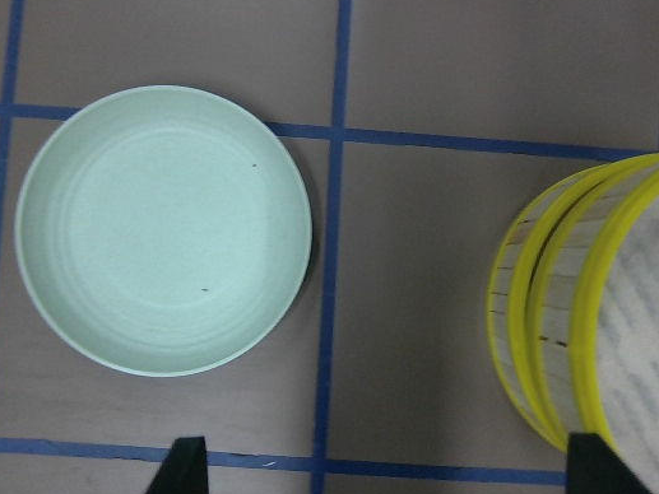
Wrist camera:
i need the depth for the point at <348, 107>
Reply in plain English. Somewhere near 17.2 inches.
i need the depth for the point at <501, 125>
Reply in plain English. Somewhere near 17.3 inches.
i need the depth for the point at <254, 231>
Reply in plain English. Somewhere near 17.0 inches.
